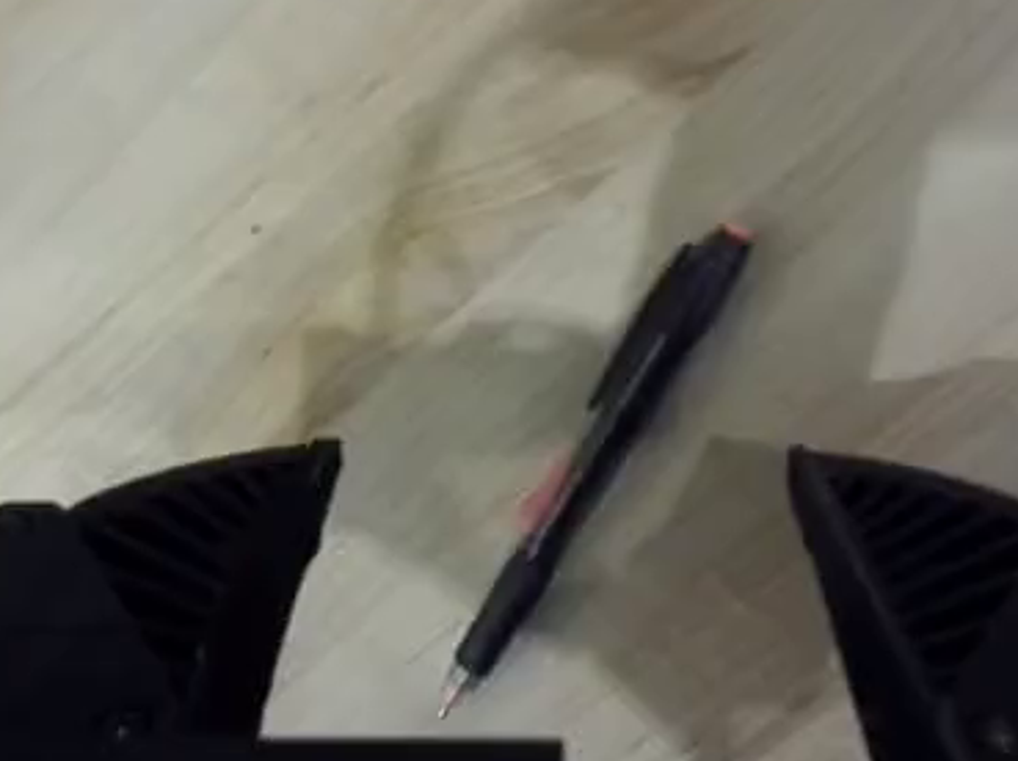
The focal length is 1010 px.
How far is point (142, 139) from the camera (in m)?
0.26
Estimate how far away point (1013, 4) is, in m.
0.23
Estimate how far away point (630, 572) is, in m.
0.26
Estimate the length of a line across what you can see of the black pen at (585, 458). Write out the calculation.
Real size ≈ 14.0 cm
Edge pixels: (444, 685), (730, 227)
Size in the image = √((730 − 444)² + (685 − 227)²) = 540 px
